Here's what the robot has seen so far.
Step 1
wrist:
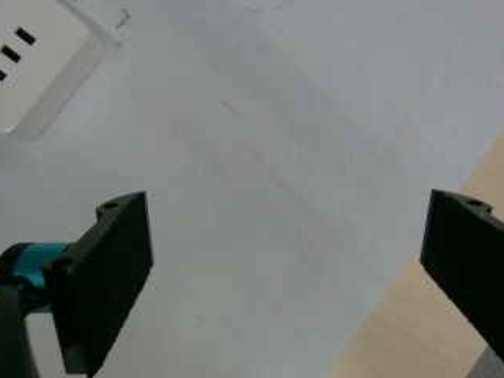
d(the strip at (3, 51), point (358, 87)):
0.238 m.
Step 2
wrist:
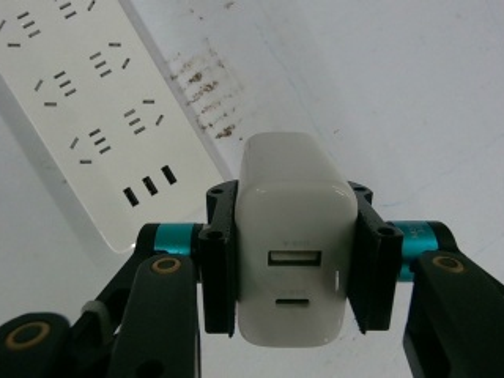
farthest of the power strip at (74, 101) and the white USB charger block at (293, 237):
The power strip.
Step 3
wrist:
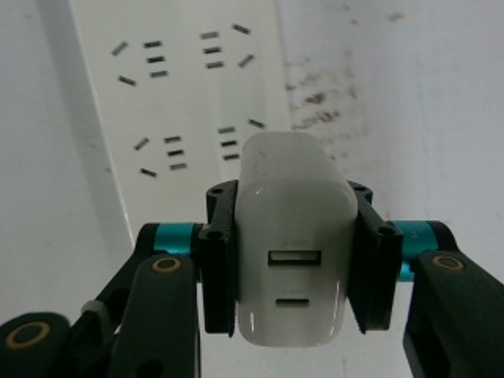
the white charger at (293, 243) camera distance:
0.086 m.
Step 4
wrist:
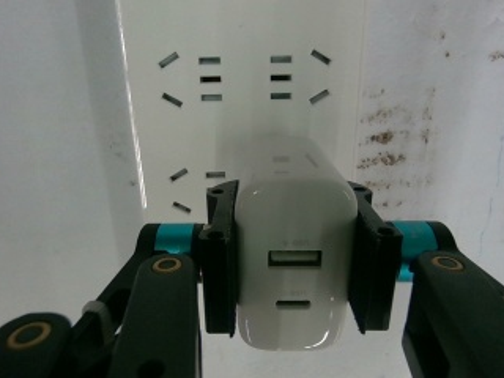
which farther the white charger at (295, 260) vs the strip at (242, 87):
The strip.
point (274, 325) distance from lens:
0.093 m.
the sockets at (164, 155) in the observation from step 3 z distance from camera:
0.160 m.
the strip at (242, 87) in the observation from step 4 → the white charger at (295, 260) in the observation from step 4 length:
0.068 m.
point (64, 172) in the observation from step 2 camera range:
0.216 m.
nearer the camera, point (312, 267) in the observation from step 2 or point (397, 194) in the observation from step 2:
Point (312, 267) in the observation from step 2.
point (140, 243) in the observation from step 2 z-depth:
0.086 m.
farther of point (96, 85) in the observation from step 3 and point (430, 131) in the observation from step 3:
Point (430, 131) in the observation from step 3.
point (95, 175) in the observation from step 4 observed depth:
0.161 m.
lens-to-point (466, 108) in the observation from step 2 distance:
0.279 m.
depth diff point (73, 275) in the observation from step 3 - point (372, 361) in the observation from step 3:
-0.032 m.
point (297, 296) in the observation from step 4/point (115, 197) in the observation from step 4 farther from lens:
Point (115, 197) in the observation from step 4.
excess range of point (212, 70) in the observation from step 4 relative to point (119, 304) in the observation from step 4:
0.051 m.
